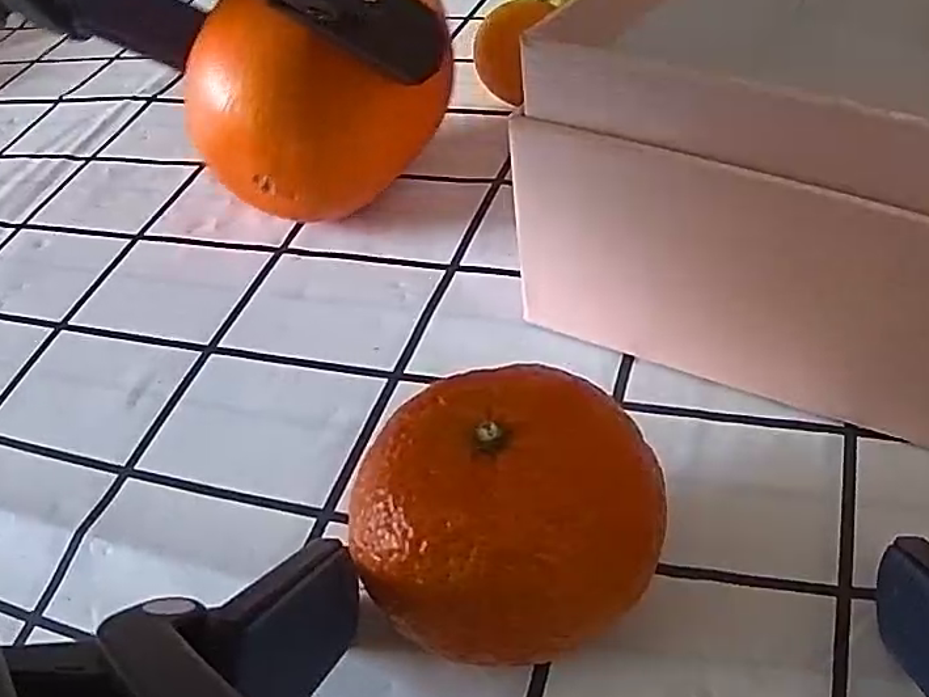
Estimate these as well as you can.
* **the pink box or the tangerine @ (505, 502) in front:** The tangerine
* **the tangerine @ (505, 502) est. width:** 4.6 cm
